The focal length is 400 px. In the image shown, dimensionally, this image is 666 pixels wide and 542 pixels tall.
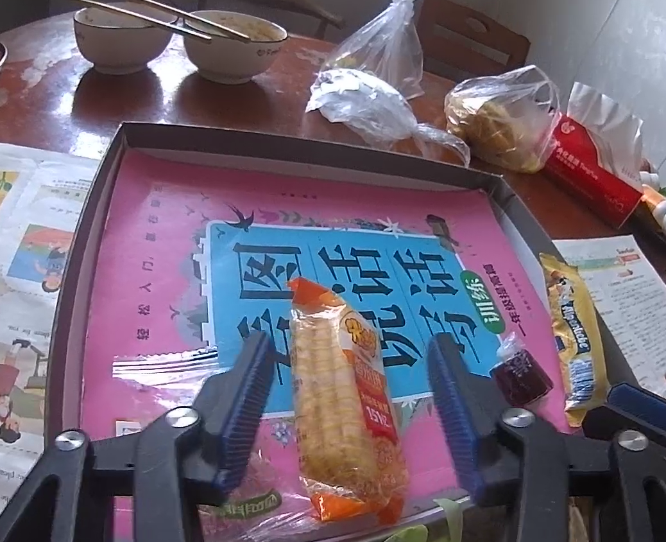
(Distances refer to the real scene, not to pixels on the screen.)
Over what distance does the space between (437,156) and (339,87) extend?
0.113m

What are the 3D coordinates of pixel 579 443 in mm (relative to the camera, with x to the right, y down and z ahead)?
(52, 39, 68)

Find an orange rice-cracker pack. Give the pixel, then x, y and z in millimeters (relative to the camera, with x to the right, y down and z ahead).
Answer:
(344,397), at (4, 45, 137)

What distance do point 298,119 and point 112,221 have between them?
0.229 meters

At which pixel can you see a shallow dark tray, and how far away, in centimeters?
[88, 210], 16.0 centimeters

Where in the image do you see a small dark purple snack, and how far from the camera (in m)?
(520, 372), 0.183 m

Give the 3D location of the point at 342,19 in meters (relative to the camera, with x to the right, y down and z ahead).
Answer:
(0.019, -0.725, 0.985)

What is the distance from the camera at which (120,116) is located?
0.278 meters

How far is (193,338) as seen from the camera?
169 millimetres

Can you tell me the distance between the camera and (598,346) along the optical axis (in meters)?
0.199

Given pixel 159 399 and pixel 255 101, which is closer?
pixel 159 399

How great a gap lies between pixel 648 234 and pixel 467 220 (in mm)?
425

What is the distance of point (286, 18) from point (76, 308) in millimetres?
1185

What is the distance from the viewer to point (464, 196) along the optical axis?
0.310 m

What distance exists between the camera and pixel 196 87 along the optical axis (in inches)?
13.74

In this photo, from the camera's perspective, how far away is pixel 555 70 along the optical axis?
972 mm

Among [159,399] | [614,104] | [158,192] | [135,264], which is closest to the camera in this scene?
[159,399]

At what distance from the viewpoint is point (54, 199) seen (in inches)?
7.83

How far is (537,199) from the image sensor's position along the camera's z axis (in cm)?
42.0

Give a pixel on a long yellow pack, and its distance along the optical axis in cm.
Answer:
(573,332), 21.1 cm

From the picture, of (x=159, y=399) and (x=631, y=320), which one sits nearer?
(x=159, y=399)
